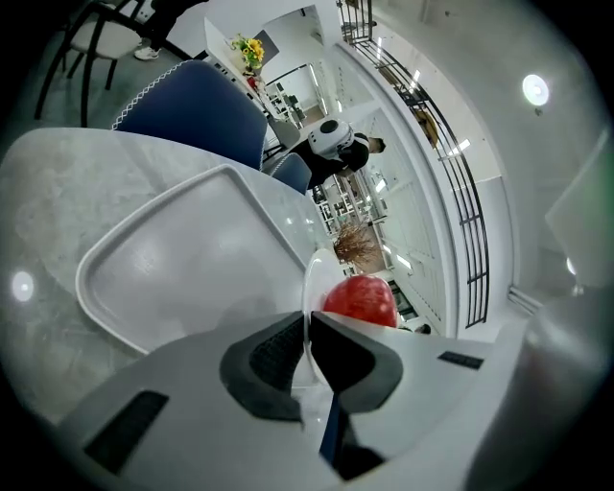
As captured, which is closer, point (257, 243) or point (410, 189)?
point (257, 243)

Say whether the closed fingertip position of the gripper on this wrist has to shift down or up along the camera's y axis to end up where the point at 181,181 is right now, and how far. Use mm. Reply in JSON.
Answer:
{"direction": "up", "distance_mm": 134}

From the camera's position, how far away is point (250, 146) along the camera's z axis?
1.147 ft

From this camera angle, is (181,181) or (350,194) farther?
(350,194)

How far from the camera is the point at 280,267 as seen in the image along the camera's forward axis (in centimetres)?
30.1

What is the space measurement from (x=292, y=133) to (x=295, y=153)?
1.261 meters

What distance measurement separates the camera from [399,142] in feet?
6.694

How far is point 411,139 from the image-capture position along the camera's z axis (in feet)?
6.187

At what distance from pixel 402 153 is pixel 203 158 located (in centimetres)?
318.1

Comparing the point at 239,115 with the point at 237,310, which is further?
the point at 239,115

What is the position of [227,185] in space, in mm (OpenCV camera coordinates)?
(-132, -99, 219)

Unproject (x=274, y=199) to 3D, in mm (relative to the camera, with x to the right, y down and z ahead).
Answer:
(-91, -129, 411)

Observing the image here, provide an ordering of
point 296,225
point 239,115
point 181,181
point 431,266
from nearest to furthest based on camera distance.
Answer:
point 181,181 → point 239,115 → point 296,225 → point 431,266

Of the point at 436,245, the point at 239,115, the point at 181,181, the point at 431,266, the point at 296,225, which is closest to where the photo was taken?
the point at 181,181

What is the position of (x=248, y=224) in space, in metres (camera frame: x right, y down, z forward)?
(-0.101, -0.034, 0.247)

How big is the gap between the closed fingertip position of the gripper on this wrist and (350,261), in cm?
50.7

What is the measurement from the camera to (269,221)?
11.45 inches

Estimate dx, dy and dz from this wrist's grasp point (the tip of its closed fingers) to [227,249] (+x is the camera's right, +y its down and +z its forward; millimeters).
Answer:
(-117, -45, 79)

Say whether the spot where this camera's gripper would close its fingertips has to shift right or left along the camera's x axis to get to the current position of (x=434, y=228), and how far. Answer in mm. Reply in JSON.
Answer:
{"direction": "right", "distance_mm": 2262}

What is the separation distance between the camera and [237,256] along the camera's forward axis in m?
0.202

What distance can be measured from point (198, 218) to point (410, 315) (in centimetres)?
600.6

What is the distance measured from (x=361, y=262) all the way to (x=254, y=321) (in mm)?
477

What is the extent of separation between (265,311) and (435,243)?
319.1cm

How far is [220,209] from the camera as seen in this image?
0.194 meters

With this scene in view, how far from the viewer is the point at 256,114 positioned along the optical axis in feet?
0.946

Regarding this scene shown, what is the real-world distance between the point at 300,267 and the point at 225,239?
21.9 centimetres

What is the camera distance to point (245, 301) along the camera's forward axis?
0.614ft
